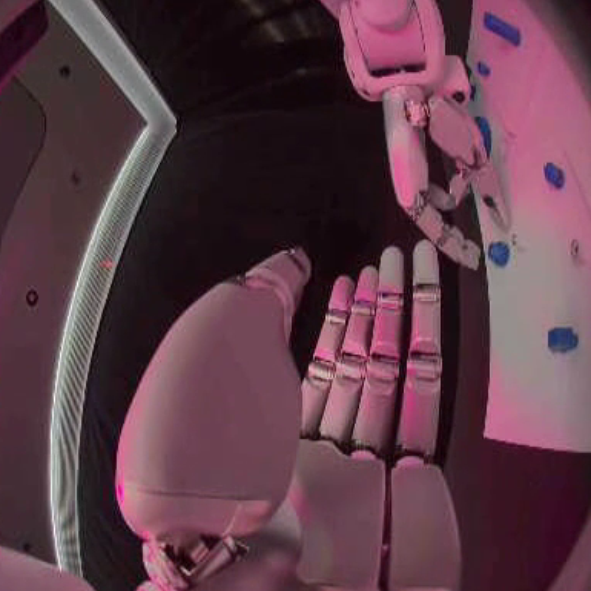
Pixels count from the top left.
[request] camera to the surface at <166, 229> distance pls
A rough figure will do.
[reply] 941 millimetres
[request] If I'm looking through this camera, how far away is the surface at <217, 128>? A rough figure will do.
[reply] 1145 millimetres
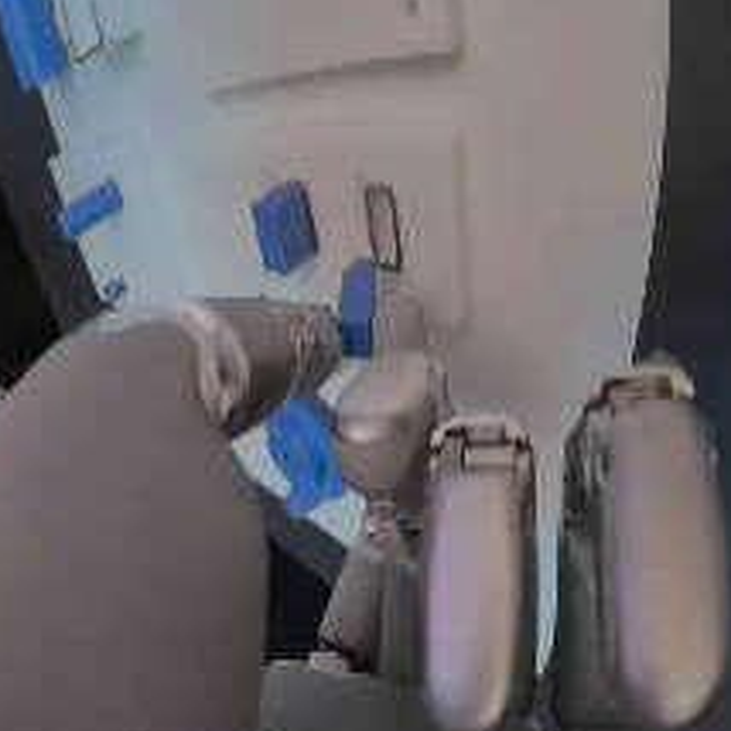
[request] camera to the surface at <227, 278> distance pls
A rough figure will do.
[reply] 224 millimetres
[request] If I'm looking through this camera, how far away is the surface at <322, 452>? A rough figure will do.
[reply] 222 millimetres
